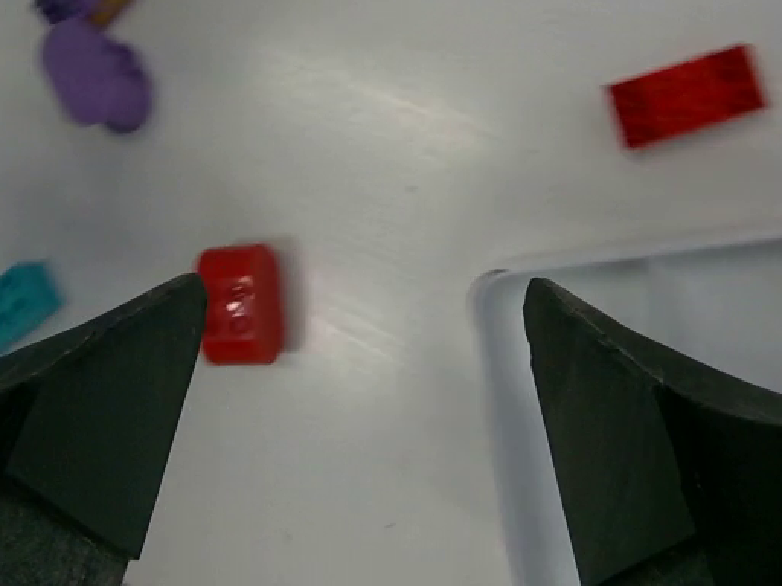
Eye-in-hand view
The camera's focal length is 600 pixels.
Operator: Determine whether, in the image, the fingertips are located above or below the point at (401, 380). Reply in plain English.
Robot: The fingertips appear above the point at (401, 380) in the image.
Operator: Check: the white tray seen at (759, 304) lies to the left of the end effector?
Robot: nope
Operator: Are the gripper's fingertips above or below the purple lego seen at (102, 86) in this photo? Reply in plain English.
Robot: In the photo, the gripper's fingertips are below the purple lego seen at (102, 86).
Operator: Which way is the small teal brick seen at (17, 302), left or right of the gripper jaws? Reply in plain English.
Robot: My answer: left.
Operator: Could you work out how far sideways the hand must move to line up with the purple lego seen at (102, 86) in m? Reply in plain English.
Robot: My estimate is 0.146 meters to the left.
